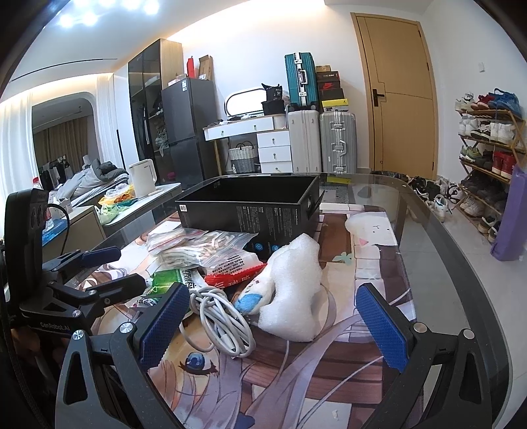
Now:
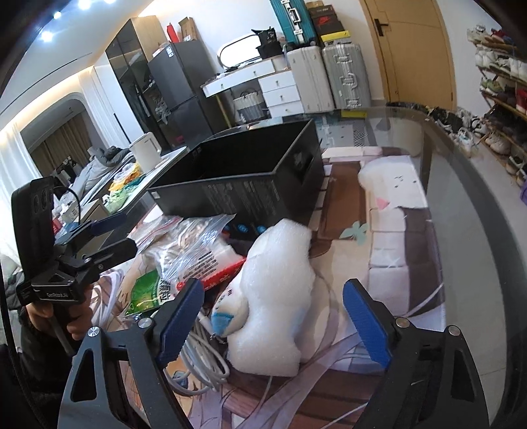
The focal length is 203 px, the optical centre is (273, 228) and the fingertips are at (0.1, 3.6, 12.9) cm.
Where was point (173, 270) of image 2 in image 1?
[209, 261]
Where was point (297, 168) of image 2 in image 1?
[308, 208]
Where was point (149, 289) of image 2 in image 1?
[173, 279]
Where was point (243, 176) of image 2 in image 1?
[273, 203]
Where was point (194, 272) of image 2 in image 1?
[223, 268]
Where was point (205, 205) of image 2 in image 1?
[231, 223]
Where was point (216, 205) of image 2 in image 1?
[242, 224]
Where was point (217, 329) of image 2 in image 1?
[249, 305]
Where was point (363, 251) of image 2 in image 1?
[350, 269]
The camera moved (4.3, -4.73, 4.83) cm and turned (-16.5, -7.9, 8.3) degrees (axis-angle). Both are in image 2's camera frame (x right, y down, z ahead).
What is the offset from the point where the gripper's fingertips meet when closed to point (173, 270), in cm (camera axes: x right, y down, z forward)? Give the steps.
In image 1: (209, 261)
Lens distortion: too large to triangulate
Estimated depth ≈ 13.4 cm
Right of the camera ≈ -7.3 cm
Down from the camera ≈ 3.1 cm
From the fingertips = (right, down, depth) - fingertips = (-7.3, 3.1, 13.4) - (0.1, 3.6, 12.9) = (-7.4, -0.5, 0.5) cm
Would the fingertips close on that exact spot? no
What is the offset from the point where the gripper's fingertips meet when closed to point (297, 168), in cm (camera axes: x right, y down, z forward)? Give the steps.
In image 1: (308, 208)
Lens distortion: small
Corrected for the turn = (308, 208) rotated by (16.5, 7.9, -8.3) degrees = (334, 136)
Parallax in x = 334 - 297 = 37 px
Pixels from centre = 334 - 273 = 61 px
Depth = (focal length * move right - pixels from centre * move ahead) / parallax = (203 * 4.3 - 61 * 4.83) / 37 = (872.9 - 294.63) / 37 = 578.27 / 37 = 15.6 cm
Right of the camera ≈ 2.0 cm
Down from the camera ≈ -4.8 cm
From the fingertips = (right, down, depth) - fingertips = (2.0, -4.8, 15.6) - (0.1, 3.6, 12.9) = (1.9, -8.4, 2.7) cm
Would the fingertips close on that exact spot? no
